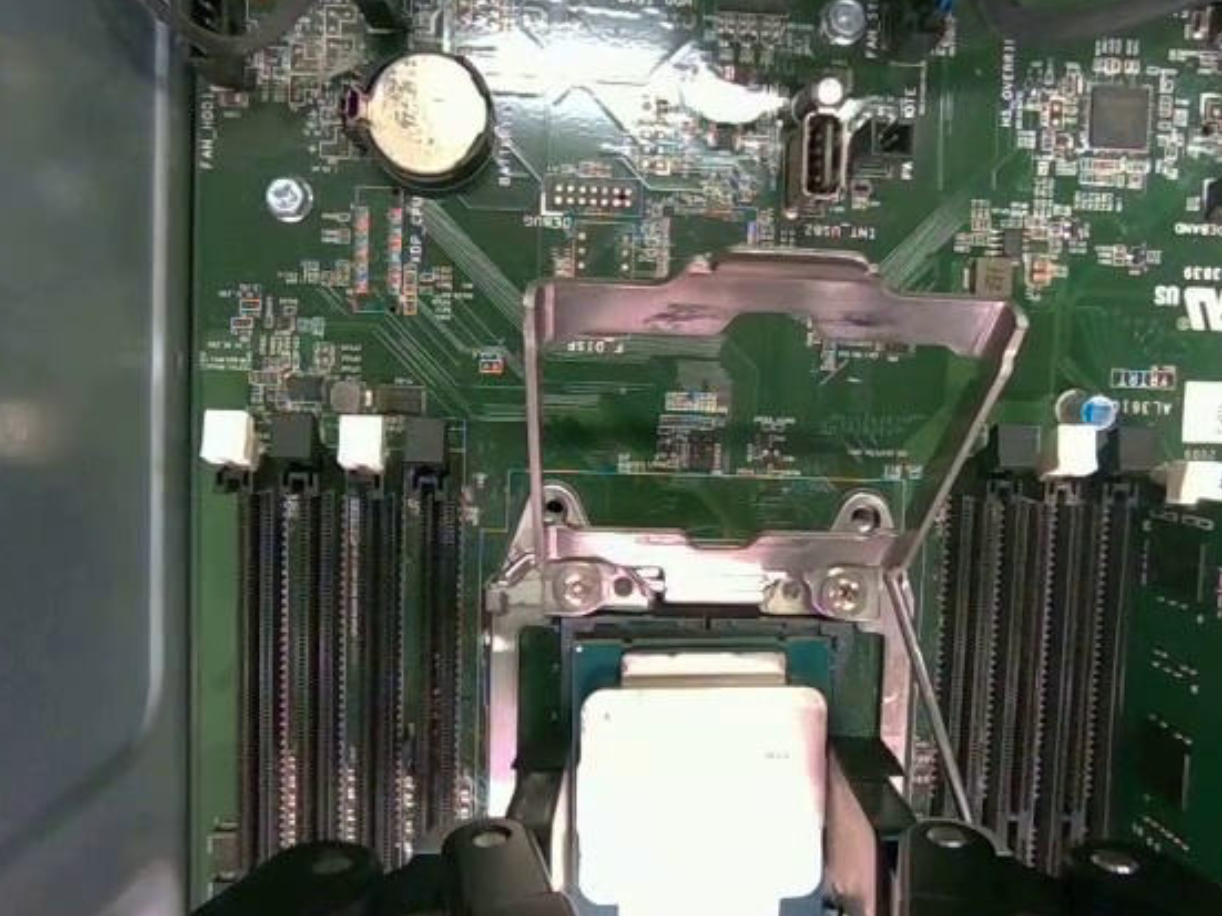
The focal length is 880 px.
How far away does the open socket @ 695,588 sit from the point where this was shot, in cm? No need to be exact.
15 cm.
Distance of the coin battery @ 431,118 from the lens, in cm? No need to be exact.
15 cm.
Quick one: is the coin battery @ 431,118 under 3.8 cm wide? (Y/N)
Y.
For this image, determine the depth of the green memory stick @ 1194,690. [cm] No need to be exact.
14 cm.
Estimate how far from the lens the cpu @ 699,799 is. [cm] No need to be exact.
15 cm.
